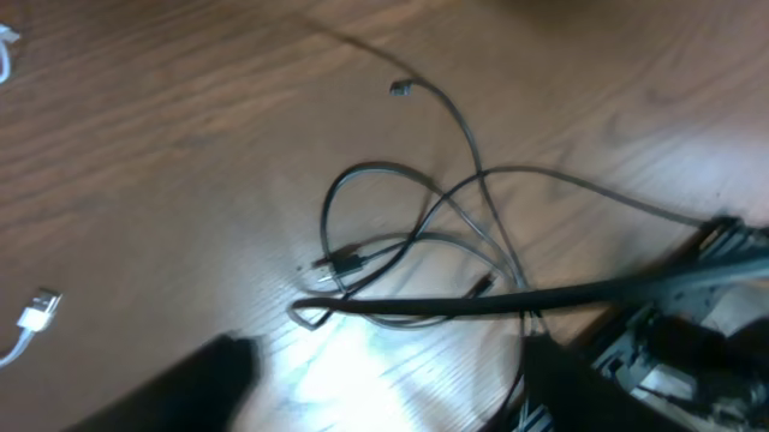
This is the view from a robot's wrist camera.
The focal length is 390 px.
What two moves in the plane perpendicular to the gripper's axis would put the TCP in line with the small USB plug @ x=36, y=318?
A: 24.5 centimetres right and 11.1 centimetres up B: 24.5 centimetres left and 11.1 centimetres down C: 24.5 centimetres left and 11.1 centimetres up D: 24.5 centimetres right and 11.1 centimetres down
B
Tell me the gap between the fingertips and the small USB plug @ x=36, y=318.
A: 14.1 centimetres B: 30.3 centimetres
B
